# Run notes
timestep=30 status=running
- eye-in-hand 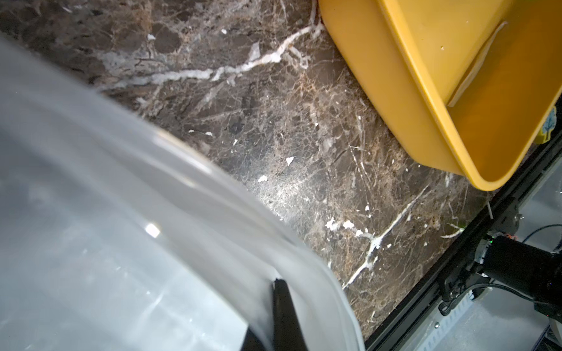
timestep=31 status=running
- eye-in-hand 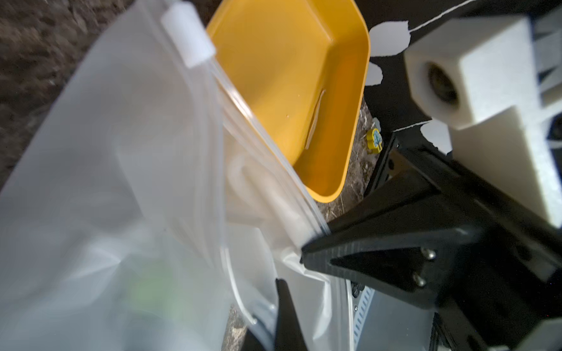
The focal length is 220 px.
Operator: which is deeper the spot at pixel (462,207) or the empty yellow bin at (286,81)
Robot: Looks like the empty yellow bin at (286,81).
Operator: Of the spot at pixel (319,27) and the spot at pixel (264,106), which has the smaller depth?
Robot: Should be the spot at pixel (264,106).
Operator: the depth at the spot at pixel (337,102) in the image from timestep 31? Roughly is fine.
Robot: The depth is 40cm.
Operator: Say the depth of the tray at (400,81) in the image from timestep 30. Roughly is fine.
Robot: Maybe 15cm.
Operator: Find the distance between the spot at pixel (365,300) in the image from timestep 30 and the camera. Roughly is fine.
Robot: It's roughly 27cm from the lens.
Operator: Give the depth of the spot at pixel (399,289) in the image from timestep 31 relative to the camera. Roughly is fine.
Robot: I'd say 11cm.
